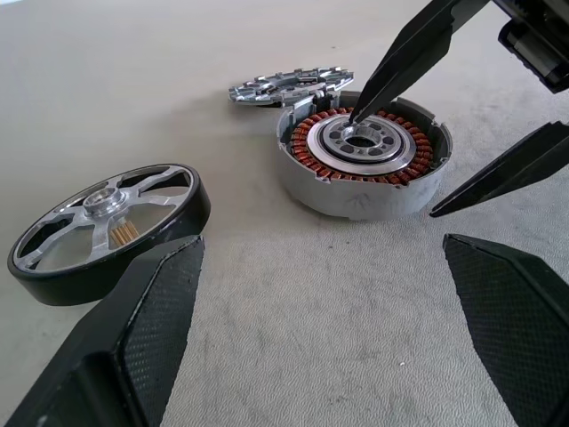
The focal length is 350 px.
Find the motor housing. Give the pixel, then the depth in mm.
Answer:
(360, 160), 186 mm

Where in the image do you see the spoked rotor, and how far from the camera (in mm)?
(111,227), 146 mm

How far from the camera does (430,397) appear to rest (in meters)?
0.120

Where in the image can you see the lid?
(289, 86)

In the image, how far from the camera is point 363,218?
0.179m

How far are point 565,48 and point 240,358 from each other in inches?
6.54

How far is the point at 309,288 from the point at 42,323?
11.5cm

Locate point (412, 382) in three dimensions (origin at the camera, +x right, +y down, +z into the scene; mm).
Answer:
(45, 59, 124)

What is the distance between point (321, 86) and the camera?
234mm

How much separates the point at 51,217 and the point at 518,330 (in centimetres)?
18.1

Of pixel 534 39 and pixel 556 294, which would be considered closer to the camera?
pixel 556 294

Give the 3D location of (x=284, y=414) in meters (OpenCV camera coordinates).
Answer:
(0.000, 0.067, 0.117)

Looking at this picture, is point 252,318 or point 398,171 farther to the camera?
point 398,171

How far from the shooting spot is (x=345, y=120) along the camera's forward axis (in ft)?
0.694

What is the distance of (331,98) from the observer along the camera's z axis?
22.9 centimetres

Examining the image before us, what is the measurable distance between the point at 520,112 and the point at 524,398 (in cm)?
25.0

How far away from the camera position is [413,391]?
12.2 centimetres

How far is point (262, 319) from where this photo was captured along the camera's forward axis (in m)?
0.141

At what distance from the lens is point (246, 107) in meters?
0.255

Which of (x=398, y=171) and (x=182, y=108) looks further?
(x=182, y=108)
